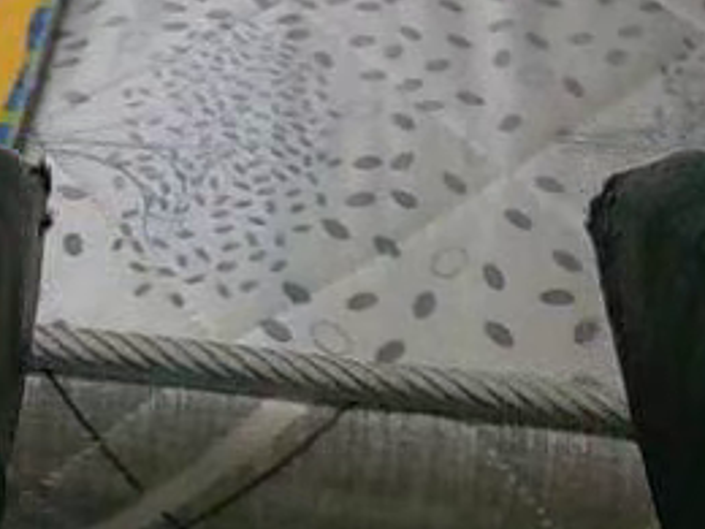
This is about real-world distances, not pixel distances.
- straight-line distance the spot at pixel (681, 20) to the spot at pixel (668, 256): 293 mm
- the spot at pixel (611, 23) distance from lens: 357 mm
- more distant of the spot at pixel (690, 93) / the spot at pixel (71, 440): The spot at pixel (690, 93)
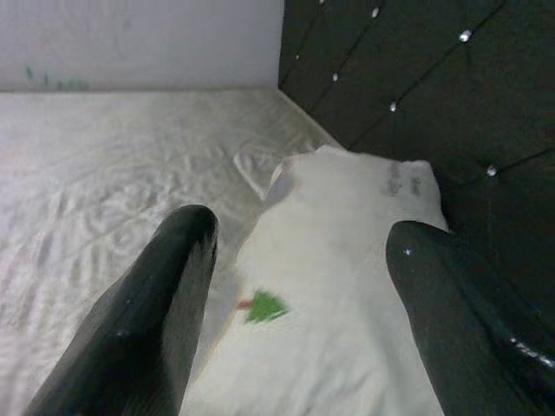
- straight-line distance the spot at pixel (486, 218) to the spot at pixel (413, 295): 604 mm
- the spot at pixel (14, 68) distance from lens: 1048 mm
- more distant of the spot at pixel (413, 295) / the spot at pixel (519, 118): The spot at pixel (519, 118)
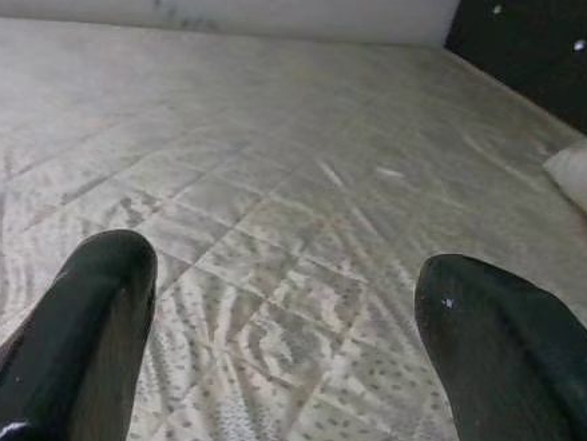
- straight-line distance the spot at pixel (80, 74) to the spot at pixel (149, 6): 355 mm
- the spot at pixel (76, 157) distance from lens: 719 mm
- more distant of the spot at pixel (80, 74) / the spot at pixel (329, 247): The spot at pixel (80, 74)
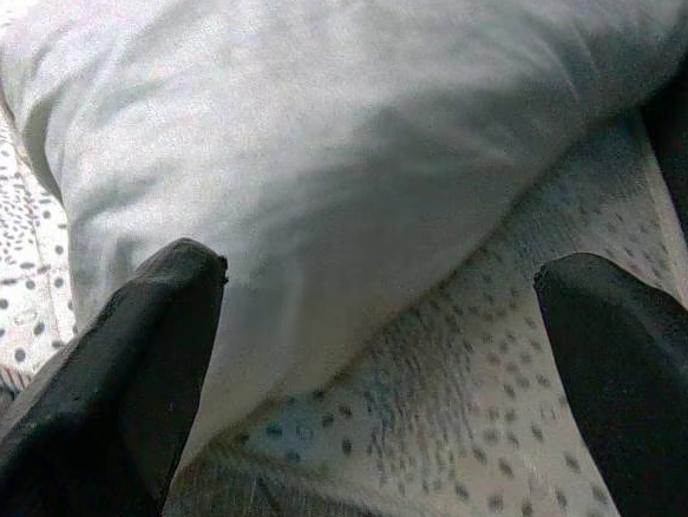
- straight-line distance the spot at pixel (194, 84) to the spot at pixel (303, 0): 79 mm
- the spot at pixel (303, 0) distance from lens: 241 mm
